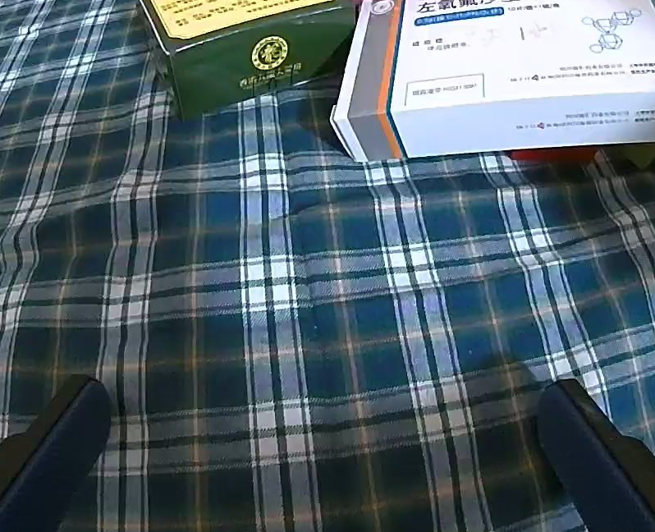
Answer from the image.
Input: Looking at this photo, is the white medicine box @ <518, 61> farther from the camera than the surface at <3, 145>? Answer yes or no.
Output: no
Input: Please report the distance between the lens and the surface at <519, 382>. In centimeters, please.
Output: 11.6
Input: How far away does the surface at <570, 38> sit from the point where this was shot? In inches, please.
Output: 4.7
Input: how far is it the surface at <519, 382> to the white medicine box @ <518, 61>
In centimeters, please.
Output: 8.4
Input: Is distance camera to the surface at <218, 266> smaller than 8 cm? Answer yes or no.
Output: no
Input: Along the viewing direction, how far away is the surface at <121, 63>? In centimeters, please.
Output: 17.9
